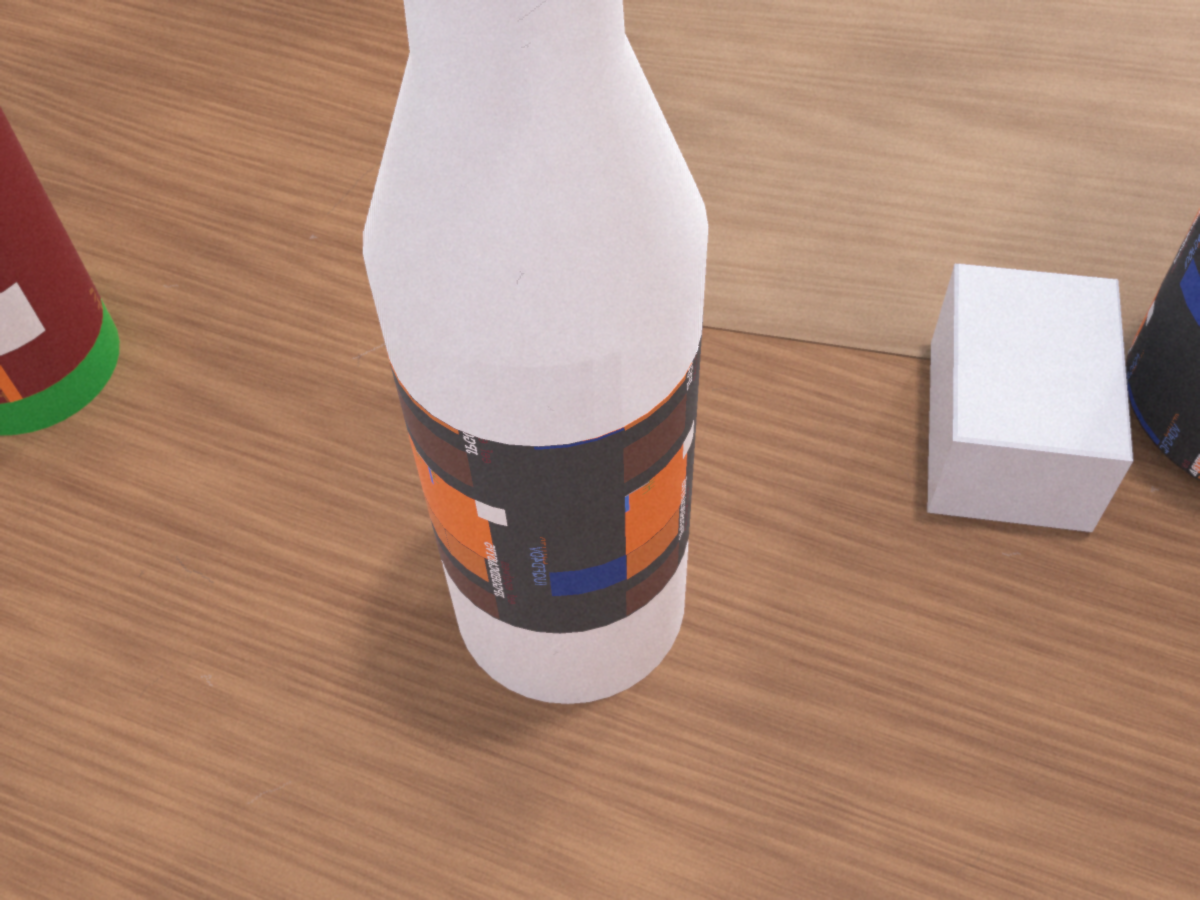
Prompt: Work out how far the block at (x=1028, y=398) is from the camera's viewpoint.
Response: 32.7 cm.

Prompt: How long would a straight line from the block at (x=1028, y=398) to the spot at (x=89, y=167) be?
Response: 30.9 cm.

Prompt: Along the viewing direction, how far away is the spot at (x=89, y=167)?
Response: 43.5 cm.

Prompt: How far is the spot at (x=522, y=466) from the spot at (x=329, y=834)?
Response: 12.5 cm.

